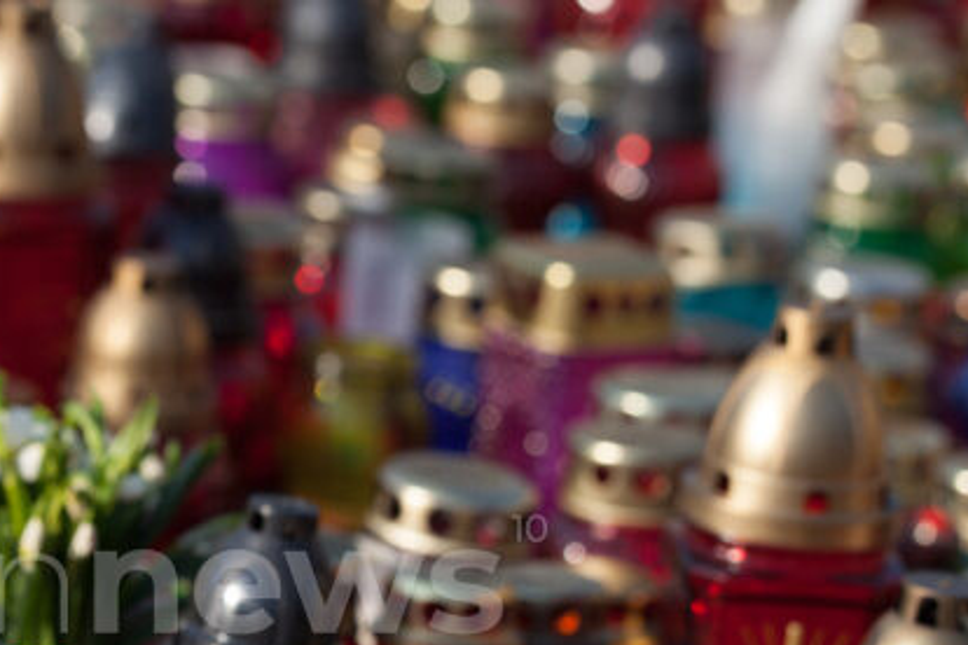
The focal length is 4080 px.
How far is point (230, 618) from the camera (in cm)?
126.2
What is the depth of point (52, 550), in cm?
136.2
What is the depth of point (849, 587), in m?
1.396
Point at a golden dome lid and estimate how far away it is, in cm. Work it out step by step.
Location: (796, 445)
Edges: (779, 545), (819, 307)
Span in the image = √((819 - 779)² + (545 - 307)²) = 241 px
Actual span ≈ 8.2 cm
Depth = focal length · actual span / span in the image = 4080 · 8.2 / 241 = 138.8 cm
